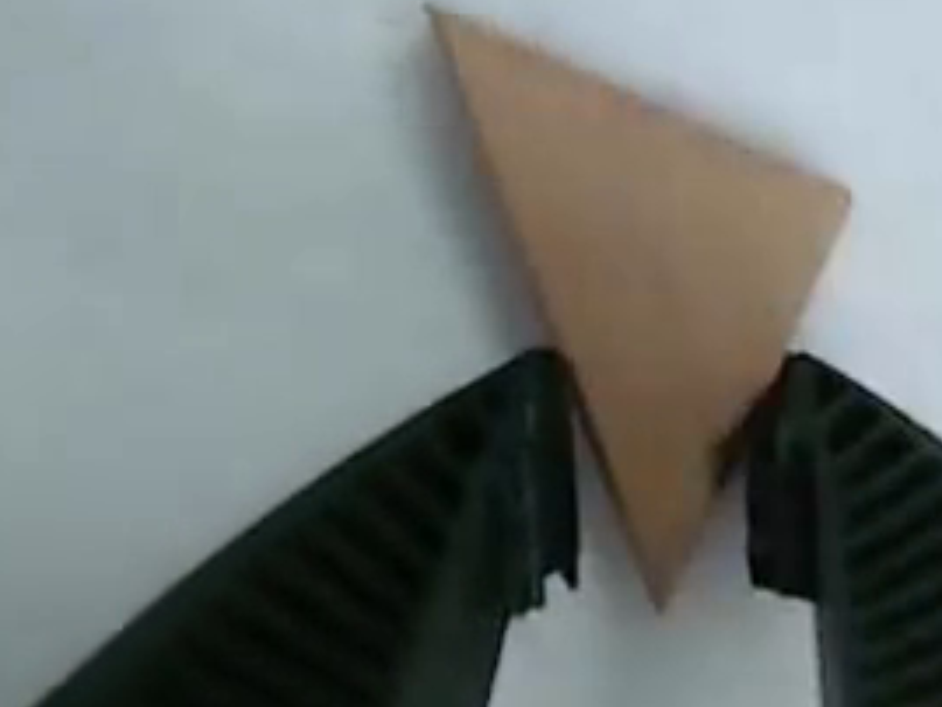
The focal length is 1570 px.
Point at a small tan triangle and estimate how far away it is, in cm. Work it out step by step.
Pixel: (649, 239)
Edges: (541, 309), (844, 190)
Span in the image = √((844 − 541)² + (309 − 190)²) = 326 px
Real span ≈ 2.5 cm
Depth = focal length × real span / span in the image = 1570 × 2.5 / 326 = 12.0 cm
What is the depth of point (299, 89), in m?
0.123
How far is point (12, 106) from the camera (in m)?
0.125
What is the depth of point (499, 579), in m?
0.116
